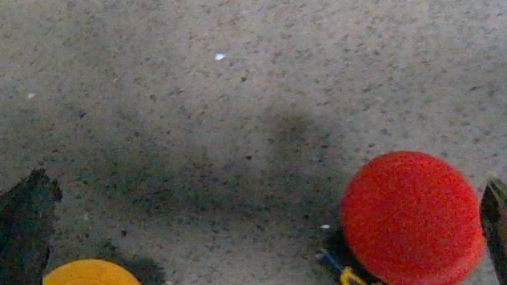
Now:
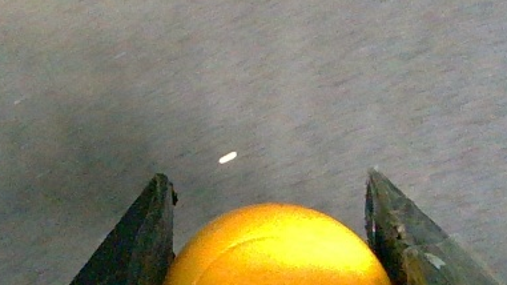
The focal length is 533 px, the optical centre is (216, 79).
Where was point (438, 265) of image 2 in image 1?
on the gripper
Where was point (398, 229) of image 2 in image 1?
on the gripper
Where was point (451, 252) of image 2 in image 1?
on the gripper
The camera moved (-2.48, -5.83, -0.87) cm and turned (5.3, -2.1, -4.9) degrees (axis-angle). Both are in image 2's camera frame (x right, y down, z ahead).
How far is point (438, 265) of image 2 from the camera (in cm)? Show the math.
In image 1: it moves with the camera, so can't triangulate
Depth by eye ≈ 7.1 cm
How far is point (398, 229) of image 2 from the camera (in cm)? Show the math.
In image 1: it moves with the camera, so can't triangulate
Depth by eye ≈ 8.1 cm
